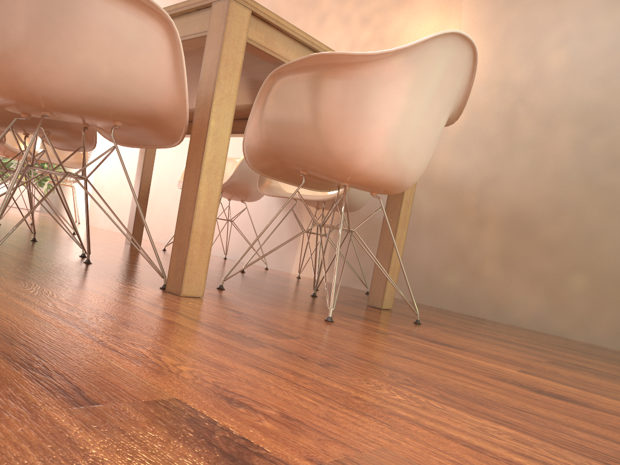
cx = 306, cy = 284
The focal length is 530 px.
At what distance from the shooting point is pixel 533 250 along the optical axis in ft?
8.22

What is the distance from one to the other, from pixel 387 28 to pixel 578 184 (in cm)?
151

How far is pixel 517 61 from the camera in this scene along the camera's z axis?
2618 millimetres

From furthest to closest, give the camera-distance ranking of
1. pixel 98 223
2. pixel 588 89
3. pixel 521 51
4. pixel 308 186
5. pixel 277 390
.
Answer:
pixel 98 223
pixel 521 51
pixel 588 89
pixel 308 186
pixel 277 390

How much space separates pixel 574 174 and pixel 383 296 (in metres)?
1.09

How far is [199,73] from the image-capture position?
2103mm

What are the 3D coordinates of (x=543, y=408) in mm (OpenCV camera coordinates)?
(388, 204, 875)

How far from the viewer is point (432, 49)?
1.48m

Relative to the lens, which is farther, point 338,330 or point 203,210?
point 203,210

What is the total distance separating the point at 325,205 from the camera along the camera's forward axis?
2.78m

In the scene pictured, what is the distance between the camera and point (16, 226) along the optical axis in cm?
126

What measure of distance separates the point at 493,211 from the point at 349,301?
3.21 feet

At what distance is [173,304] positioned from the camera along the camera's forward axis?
1263mm

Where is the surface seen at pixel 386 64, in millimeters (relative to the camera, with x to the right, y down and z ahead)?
(220, -601, 1461)

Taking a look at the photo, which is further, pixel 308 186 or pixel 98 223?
pixel 98 223

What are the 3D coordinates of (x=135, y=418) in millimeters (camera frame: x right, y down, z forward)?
(-164, 129, 514)

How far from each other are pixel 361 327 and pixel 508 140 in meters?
1.64

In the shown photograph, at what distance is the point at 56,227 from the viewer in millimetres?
3941

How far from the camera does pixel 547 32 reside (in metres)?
2.53

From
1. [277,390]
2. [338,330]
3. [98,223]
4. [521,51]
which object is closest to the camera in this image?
[277,390]

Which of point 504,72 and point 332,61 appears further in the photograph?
point 504,72

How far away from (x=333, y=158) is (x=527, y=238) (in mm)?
1367

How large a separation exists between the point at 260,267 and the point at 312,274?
0.35m
